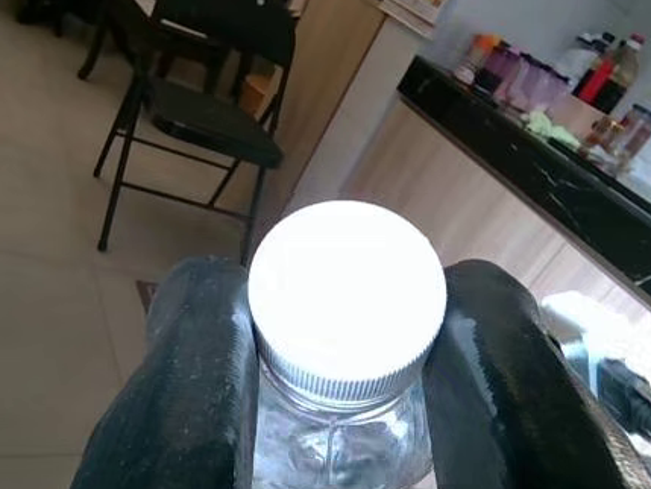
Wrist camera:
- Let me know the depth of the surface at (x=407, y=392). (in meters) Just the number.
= 0.094
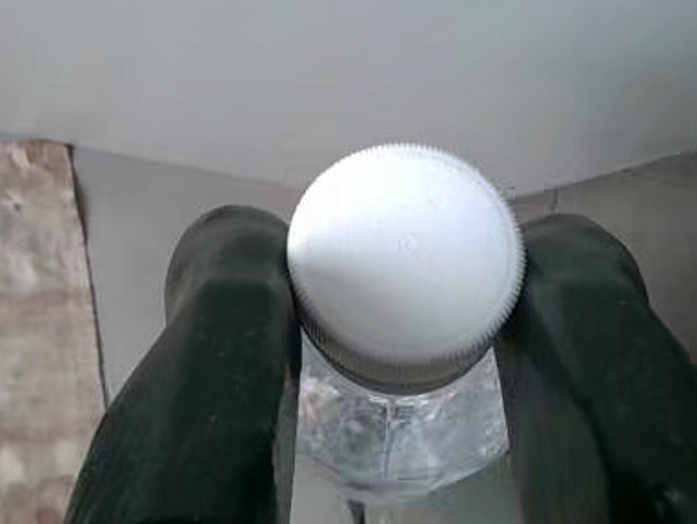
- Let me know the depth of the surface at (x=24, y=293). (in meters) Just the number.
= 0.650
